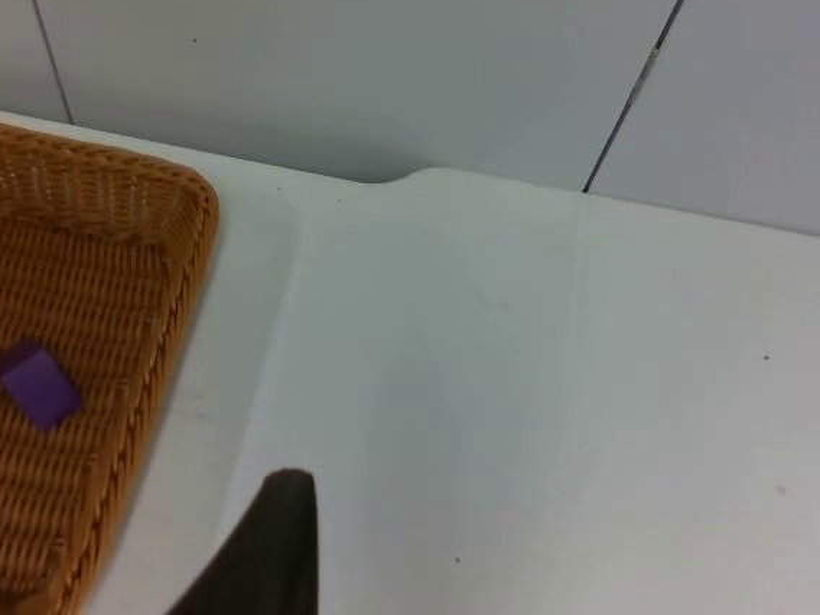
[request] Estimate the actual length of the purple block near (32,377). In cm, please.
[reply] It's 5.3 centimeters long.
